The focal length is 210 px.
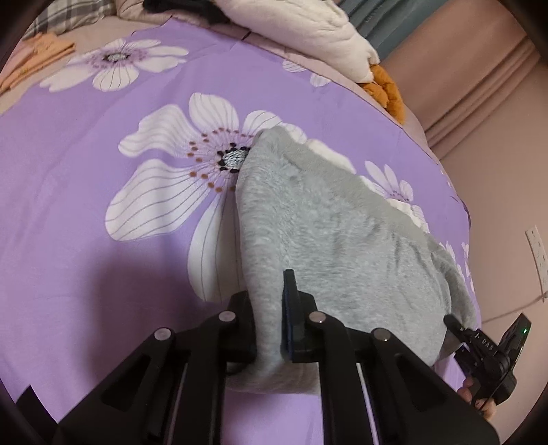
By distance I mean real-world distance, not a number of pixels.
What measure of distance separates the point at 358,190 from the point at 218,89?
0.233 meters

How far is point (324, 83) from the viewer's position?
41.4cm

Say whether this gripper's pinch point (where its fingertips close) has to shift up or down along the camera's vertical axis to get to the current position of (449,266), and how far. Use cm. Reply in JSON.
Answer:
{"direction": "down", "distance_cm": 3.9}

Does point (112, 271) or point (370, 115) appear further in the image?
point (370, 115)

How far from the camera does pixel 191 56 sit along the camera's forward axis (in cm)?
26.4

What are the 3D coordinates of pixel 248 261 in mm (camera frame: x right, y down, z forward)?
(-14, 20, 109)

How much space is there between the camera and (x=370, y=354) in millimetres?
64

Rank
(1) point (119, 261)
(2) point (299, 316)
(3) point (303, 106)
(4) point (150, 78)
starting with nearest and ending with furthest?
(2) point (299, 316), (1) point (119, 261), (4) point (150, 78), (3) point (303, 106)

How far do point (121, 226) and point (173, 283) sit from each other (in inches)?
2.04

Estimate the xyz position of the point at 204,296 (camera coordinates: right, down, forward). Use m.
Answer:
(-0.044, 0.046, 0.122)

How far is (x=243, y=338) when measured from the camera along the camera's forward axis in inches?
2.81

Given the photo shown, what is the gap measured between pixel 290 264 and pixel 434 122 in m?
1.602

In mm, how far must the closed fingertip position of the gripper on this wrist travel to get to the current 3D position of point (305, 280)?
29

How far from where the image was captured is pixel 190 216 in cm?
14.4

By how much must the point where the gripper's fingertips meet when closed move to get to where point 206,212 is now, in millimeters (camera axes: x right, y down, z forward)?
(-51, -43, 22)

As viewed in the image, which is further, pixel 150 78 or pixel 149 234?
pixel 150 78

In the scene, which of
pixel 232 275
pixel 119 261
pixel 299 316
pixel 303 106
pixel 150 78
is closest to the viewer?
pixel 299 316

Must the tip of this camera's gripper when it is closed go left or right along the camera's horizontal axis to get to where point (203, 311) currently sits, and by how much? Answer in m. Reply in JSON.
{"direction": "left", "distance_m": 0.044}

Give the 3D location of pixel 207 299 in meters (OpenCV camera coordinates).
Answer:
(-0.043, 0.048, 0.122)

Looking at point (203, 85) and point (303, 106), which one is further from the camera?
point (303, 106)

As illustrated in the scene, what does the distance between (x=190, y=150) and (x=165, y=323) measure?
14.5cm

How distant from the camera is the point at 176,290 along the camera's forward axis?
4.53 inches

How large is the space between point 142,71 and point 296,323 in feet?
1.092

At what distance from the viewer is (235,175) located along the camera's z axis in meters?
0.183

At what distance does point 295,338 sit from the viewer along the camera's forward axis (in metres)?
0.070

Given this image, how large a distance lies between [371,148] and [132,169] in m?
0.450

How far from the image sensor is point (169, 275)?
0.116 meters
